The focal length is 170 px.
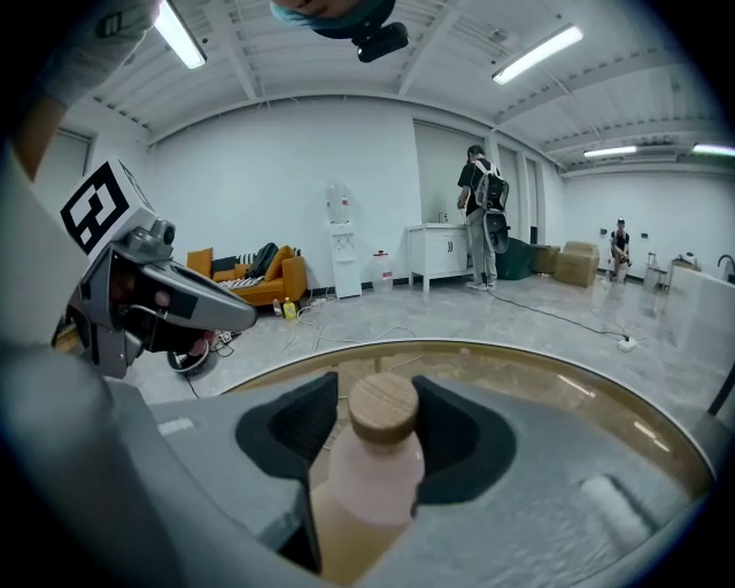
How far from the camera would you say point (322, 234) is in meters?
2.083

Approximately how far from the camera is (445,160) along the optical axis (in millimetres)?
2278

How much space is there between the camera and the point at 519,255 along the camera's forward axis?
7.160 ft

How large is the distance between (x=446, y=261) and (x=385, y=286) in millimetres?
822

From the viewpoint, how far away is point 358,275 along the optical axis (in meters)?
2.043

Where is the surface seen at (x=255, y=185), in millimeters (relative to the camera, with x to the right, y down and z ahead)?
(-1479, -1271, 1750)

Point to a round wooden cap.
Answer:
(383, 407)

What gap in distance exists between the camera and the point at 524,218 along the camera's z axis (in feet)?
9.321

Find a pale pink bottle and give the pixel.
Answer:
(374, 464)

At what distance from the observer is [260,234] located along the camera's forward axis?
1906 mm

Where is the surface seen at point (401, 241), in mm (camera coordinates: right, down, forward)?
(390, -614, 2319)

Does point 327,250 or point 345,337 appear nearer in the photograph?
point 345,337

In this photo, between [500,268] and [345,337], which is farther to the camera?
[500,268]

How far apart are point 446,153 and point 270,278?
3085 mm

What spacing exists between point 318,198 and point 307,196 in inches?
5.70

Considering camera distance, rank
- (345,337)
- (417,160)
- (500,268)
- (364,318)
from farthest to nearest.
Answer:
(500,268)
(417,160)
(364,318)
(345,337)

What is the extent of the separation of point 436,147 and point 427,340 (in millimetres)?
3126

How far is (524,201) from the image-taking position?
273.2cm

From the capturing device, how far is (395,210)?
7.234ft
